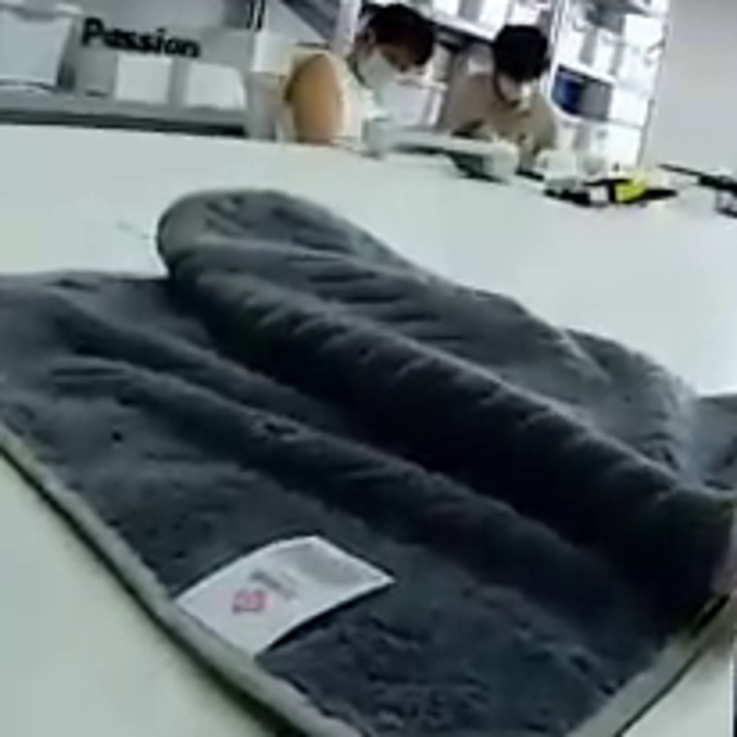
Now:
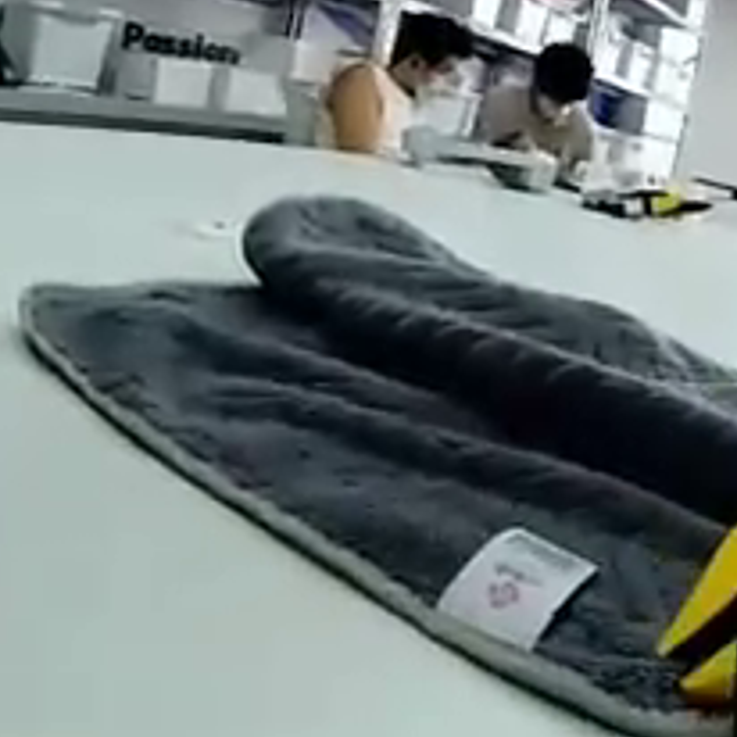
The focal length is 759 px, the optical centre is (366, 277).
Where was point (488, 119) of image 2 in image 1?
[451, 109]
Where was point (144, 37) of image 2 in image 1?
[105, 32]
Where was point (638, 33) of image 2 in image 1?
[602, 20]
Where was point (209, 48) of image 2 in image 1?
[170, 42]
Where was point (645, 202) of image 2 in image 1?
[610, 189]
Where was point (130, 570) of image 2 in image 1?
[38, 608]
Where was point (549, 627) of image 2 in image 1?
moved
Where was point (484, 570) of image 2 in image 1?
moved
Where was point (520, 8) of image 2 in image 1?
out of view
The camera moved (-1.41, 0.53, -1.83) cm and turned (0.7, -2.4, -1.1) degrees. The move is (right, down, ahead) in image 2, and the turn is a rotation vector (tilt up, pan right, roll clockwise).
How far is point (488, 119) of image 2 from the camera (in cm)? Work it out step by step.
In image 1: (451, 109)
Lens distortion: small
With the camera's turn undone = (451, 109) rotated by (-0.7, 2.4, 1.1) degrees = (486, 120)
Disparity in x = 486 − 488 = -2 px, too small to triangulate
Depth by eye ≈ 276.0 cm
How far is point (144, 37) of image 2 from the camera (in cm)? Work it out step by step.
In image 1: (105, 32)
Lens distortion: too large to triangulate
Depth by eye ≈ 274.7 cm
